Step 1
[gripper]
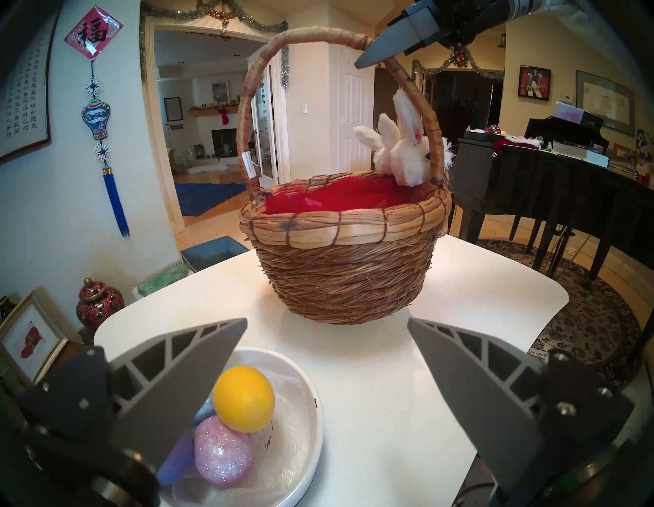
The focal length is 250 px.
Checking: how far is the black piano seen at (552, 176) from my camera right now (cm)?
86
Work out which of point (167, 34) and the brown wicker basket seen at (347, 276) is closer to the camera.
brown wicker basket seen at (347, 276)
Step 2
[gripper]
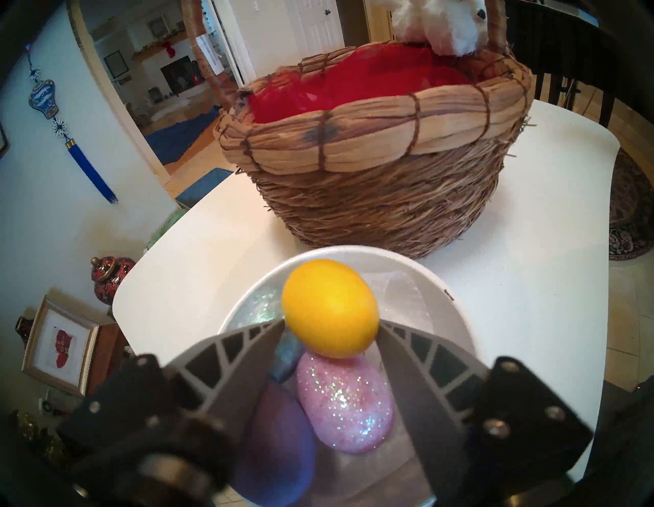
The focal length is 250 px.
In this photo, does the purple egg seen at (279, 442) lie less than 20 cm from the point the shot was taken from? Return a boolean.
True
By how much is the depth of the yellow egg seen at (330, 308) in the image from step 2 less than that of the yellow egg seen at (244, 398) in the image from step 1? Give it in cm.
5
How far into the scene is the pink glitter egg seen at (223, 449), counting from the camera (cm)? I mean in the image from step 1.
14
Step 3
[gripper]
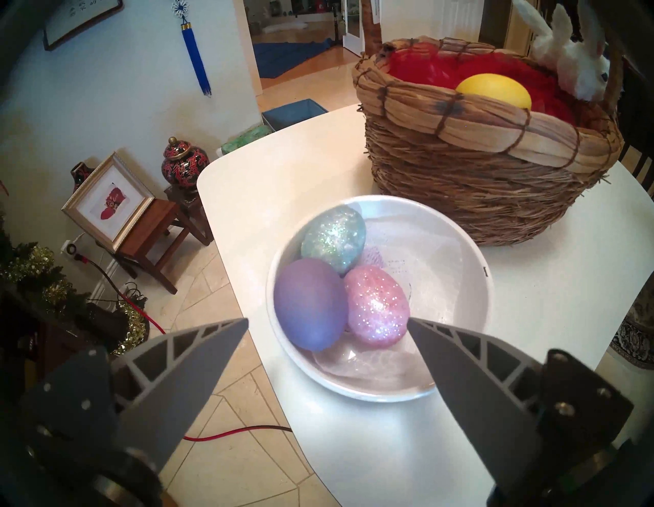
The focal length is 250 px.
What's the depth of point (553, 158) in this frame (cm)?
12
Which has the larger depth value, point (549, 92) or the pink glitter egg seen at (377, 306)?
point (549, 92)
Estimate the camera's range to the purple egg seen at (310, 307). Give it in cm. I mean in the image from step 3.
12
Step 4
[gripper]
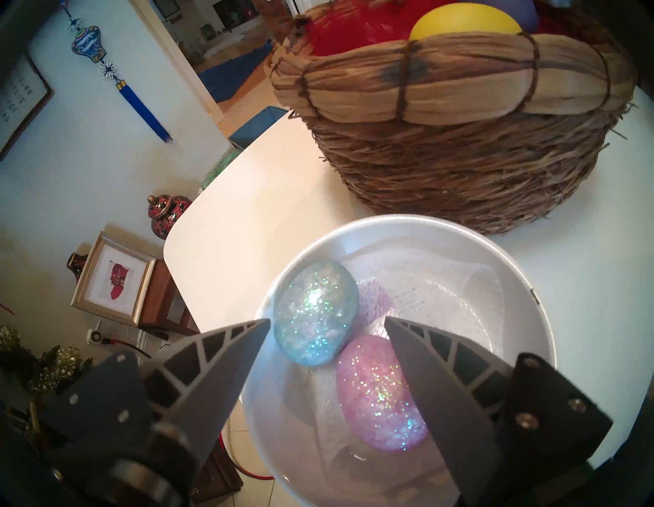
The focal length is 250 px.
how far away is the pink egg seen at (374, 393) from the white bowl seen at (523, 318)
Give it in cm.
7
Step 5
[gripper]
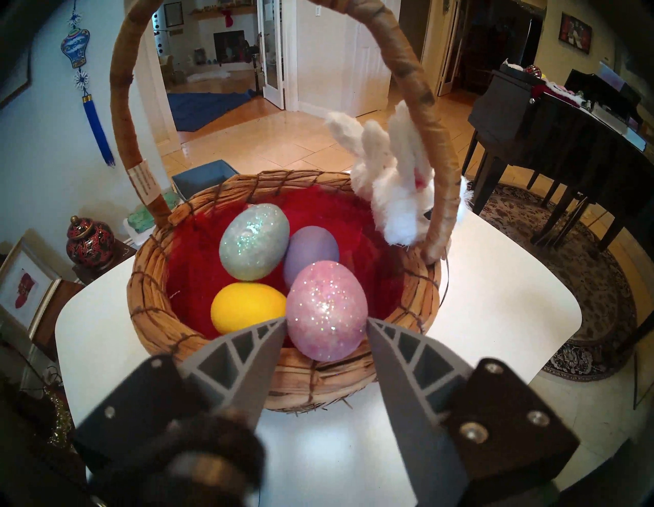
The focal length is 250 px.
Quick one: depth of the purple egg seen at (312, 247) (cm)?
17
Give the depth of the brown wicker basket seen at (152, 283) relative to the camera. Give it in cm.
16
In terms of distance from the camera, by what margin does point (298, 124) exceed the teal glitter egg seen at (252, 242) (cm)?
271
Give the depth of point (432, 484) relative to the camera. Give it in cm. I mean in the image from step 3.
12
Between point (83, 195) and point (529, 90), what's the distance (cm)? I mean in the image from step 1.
369
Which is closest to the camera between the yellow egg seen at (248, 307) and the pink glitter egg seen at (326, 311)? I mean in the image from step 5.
pink glitter egg
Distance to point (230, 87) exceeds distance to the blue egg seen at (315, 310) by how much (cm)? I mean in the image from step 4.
272
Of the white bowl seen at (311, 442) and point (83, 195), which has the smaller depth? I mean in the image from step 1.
white bowl seen at (311, 442)
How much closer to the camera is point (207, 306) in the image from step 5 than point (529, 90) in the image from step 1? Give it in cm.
189
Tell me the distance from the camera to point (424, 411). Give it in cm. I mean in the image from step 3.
15
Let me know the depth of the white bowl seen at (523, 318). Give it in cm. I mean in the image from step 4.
10
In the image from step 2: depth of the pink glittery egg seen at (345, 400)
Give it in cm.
10
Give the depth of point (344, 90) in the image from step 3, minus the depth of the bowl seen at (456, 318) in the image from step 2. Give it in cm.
220
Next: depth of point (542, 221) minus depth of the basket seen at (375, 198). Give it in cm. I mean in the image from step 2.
6
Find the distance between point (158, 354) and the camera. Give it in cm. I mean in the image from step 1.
7
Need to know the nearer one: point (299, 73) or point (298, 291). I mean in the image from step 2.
point (298, 291)
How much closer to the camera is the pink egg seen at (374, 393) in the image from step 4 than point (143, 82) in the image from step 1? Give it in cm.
172
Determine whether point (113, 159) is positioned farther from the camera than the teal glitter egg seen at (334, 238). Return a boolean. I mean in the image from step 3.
True
